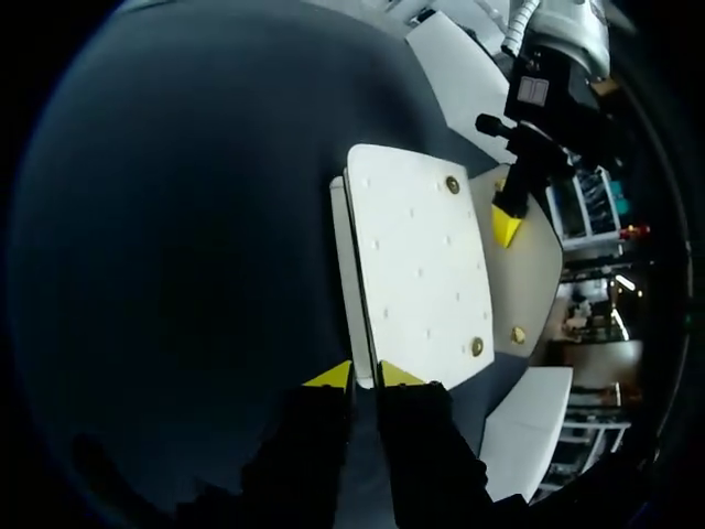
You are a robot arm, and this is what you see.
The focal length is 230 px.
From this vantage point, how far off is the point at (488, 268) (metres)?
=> 0.219 m
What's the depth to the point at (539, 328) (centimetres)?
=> 16.8 cm
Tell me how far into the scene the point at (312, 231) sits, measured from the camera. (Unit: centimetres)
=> 18.8 cm
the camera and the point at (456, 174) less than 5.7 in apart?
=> nope
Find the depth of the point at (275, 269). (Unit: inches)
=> 6.6 in
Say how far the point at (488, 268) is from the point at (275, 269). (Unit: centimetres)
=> 20.3 cm
